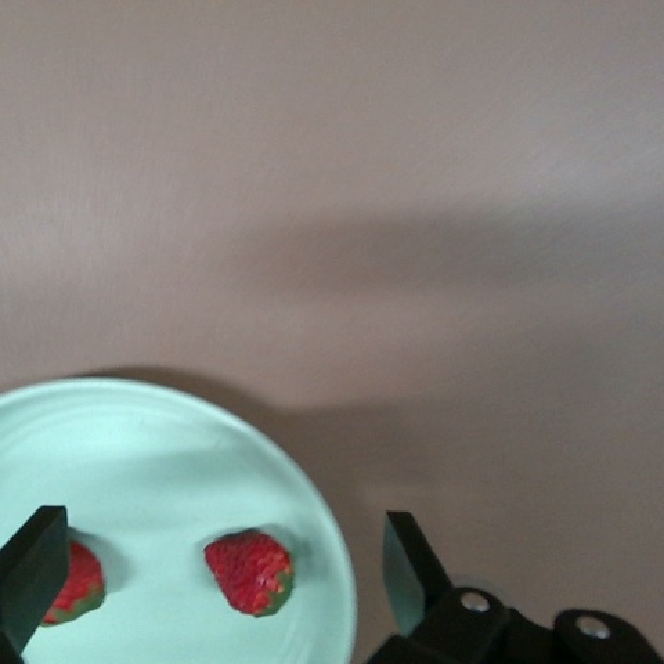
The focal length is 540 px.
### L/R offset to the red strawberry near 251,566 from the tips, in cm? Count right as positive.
0.7

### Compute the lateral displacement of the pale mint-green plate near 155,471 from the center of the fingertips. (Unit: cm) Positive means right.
-3.4

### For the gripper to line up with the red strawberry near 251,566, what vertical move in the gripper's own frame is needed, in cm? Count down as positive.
3.3

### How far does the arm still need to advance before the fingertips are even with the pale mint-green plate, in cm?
6.4

